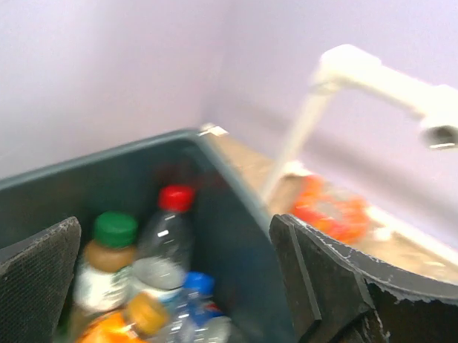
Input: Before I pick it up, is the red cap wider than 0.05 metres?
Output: no
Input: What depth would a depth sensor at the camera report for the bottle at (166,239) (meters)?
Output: 0.342 metres, roughly.
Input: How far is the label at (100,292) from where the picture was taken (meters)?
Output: I'd say 0.312 metres.
